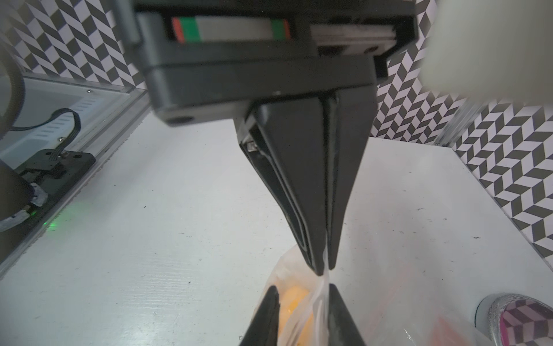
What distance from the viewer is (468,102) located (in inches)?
20.51

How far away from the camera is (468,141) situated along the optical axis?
0.534 meters

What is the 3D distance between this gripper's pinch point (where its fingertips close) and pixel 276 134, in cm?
7.2

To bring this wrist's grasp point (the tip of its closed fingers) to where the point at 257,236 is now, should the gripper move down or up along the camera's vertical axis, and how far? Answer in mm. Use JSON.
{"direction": "down", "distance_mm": 35}

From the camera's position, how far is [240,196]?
34.6 cm

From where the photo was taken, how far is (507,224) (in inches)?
16.19

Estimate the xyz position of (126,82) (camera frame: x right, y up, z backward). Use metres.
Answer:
(-0.390, 0.220, -0.473)

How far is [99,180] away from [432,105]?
0.807 m

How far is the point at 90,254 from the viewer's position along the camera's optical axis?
10.41 inches

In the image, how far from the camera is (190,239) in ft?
0.966

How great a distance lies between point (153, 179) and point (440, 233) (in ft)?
1.796

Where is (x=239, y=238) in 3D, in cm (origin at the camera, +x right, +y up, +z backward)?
(-7.2, -8.7, -30.3)

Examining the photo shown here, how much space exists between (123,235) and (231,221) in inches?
6.05

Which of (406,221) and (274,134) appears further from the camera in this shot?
(406,221)

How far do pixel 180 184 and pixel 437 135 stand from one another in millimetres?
738

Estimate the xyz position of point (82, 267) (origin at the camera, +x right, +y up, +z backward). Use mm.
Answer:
(-269, -109, -255)

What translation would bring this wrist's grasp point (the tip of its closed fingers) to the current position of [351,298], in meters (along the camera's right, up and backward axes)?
(0.090, -0.109, -0.184)

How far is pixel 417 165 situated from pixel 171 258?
57.0cm

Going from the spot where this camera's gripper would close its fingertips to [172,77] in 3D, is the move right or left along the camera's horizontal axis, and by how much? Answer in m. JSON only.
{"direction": "left", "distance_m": 0.033}

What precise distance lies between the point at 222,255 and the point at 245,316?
82 millimetres

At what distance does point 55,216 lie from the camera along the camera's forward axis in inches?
11.32

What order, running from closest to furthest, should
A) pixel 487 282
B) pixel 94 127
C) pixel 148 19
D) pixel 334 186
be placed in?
pixel 148 19
pixel 334 186
pixel 487 282
pixel 94 127

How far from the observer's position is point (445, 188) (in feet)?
1.513

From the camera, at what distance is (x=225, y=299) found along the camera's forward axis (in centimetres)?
25.3

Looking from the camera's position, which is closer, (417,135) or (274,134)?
(274,134)

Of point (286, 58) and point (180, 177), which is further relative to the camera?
point (180, 177)

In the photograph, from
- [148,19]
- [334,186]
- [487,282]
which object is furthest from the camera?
[487,282]
